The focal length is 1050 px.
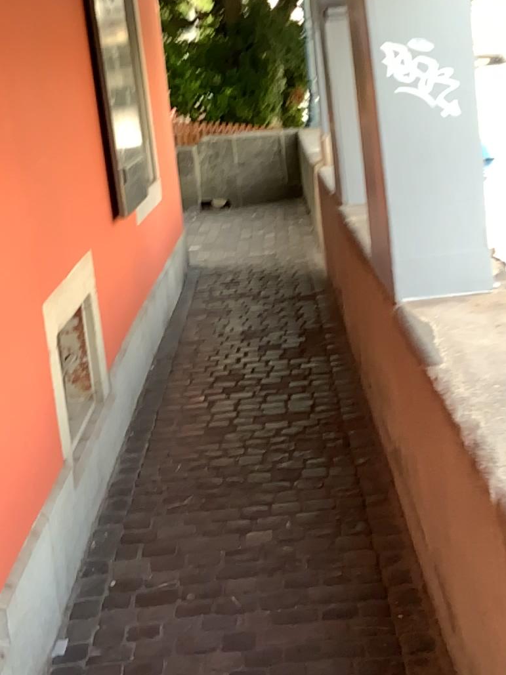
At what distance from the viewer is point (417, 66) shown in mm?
2811

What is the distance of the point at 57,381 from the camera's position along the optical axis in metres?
3.30

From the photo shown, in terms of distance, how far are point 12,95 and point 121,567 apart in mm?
1415

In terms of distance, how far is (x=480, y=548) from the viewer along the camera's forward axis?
6.17 feet

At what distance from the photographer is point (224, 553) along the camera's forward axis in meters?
3.19

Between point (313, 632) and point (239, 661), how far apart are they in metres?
0.22

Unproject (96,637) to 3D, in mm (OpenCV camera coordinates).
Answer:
(-404, 774, 2812)

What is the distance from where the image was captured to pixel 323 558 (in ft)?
10.2

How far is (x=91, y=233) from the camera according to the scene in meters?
4.10

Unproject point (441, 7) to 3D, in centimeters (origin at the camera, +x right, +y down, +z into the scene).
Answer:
(51, -89, 277)

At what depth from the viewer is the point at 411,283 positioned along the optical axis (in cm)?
300

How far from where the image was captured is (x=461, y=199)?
9.55ft

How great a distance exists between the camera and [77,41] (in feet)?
13.4

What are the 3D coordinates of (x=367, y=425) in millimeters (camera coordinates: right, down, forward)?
(424, 323, 3899)
